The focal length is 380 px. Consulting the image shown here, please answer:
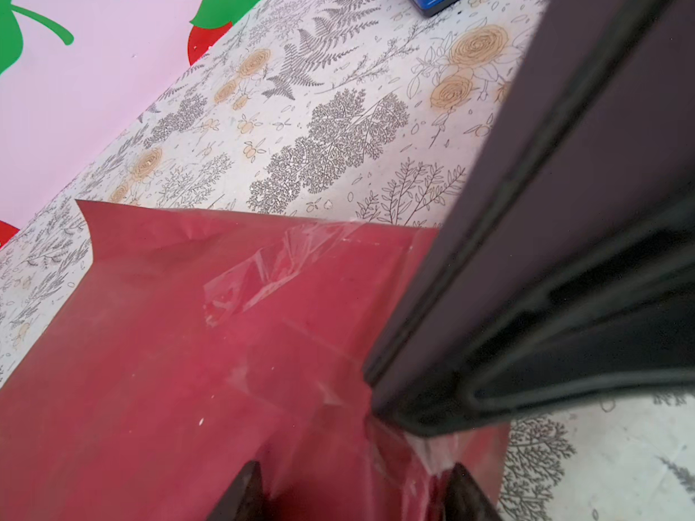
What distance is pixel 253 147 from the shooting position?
1.063 feet

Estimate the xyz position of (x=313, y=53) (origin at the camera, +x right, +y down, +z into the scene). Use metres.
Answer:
(-0.031, -0.180, 0.356)

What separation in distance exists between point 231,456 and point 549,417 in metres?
0.116

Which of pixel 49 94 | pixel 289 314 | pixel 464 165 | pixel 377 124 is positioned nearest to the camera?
pixel 289 314

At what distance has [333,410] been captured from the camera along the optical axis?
0.094 metres

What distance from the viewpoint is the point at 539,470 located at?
0.135m

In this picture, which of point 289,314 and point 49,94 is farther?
point 49,94

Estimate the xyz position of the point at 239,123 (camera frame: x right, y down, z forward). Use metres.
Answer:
(-0.099, -0.118, 0.353)

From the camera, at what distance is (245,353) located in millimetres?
117

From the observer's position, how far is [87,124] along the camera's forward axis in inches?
18.68

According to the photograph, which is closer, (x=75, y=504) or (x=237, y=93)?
(x=75, y=504)

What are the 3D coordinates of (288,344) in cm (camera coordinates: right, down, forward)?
(-1.7, 2.3, 11.1)

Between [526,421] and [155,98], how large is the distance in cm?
53.9

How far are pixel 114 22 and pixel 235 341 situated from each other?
48.5 cm

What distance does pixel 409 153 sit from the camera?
24.0 cm

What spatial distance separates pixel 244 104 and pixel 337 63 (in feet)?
0.329

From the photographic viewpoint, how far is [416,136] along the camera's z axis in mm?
245

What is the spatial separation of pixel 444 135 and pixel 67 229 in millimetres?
393

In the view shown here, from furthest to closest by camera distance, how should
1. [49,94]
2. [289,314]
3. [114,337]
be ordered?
[49,94], [114,337], [289,314]

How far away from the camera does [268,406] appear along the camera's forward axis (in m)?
0.105

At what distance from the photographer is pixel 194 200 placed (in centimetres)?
32.4

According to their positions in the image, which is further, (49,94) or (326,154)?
(49,94)

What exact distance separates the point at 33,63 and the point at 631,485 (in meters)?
0.598
